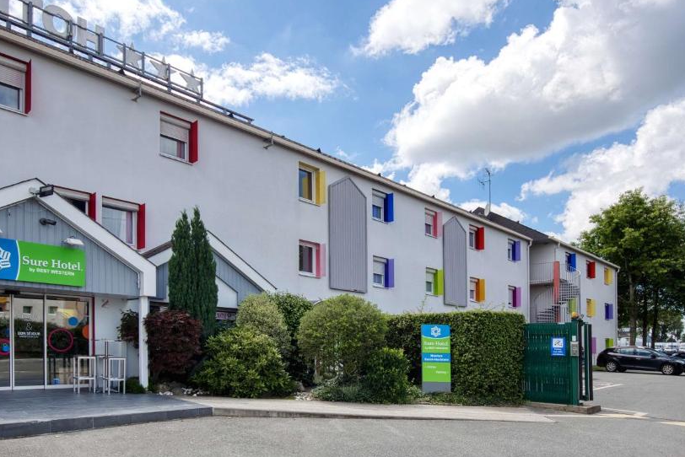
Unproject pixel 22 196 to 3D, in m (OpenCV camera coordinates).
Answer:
(-6.08, -0.60, 12.12)

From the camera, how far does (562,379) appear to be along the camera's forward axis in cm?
1504

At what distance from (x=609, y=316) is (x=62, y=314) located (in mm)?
42330

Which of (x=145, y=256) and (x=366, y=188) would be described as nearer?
(x=145, y=256)

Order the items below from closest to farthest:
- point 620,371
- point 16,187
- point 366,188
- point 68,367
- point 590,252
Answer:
point 16,187 → point 68,367 → point 366,188 → point 620,371 → point 590,252

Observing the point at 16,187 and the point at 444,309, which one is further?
the point at 444,309

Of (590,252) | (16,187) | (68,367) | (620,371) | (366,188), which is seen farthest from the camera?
(590,252)

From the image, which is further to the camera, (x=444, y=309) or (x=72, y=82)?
(x=444, y=309)

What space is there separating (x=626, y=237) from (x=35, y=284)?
44907 millimetres

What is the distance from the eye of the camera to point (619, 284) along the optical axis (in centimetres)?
5226

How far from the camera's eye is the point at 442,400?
1493cm

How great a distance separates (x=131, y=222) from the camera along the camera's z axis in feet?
53.0

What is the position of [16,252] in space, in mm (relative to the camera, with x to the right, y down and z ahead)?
(-6142, 453, 12026)

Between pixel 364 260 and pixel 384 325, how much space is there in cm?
921

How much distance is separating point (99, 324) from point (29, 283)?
8.73 feet

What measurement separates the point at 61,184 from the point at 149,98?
3565 mm

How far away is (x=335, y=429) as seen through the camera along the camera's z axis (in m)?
10.4

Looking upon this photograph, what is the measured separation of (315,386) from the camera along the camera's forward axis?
50.8ft

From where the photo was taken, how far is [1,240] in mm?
11770

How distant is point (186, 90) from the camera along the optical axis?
1802 centimetres

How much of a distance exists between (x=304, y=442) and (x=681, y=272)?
46.6m

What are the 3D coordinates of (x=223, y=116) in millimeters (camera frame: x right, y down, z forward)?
(-3421, -3201, 18524)

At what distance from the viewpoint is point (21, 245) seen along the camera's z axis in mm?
12115
